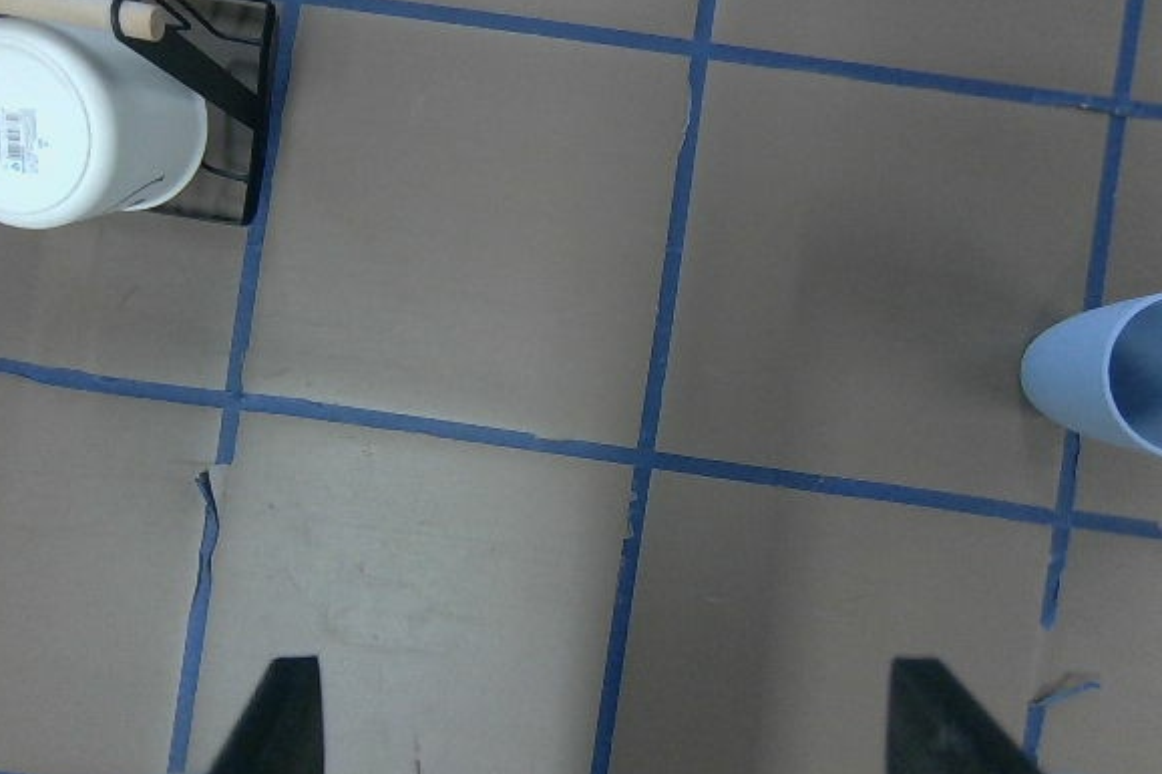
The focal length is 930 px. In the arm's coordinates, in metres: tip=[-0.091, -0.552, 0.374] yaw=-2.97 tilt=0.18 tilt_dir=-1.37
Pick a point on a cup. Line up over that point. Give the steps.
Cup: at (53, 125)
Where the gripper would land: (558, 491)
Gap right in the picture ≈ -0.205 m
Gap up in the picture ≈ 0.168 m
Picture right, in the arm's axes = (cos(yaw), sin(yaw)) = (cos(-2.97), sin(-2.97)) = (-0.985, -0.171)
Picture up, in the arm's axes = (-sin(yaw), cos(yaw)) = (0.171, -0.985)
Move = gap right × picture right + gap up × picture up = -0.205 × (-0.985, -0.171) + 0.168 × (0.171, -0.985) = (0.231, -0.130) m
Goal = tip + move = (-0.091, -0.552) + (0.231, -0.130) = (0.140, -0.682) m
Length of the move = √(0.231² + (-0.130)²) = 0.265 m
Lined up already (within 0.02 m)? 0.265 ≥ 0.02, so no
